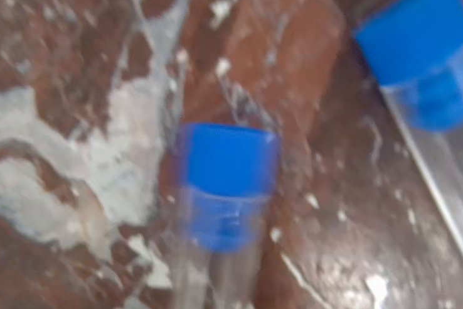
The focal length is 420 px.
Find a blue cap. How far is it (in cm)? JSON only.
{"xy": [230, 156], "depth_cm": 8.0}
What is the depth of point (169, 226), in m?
0.087
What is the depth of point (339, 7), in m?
0.077
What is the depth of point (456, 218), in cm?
8.4
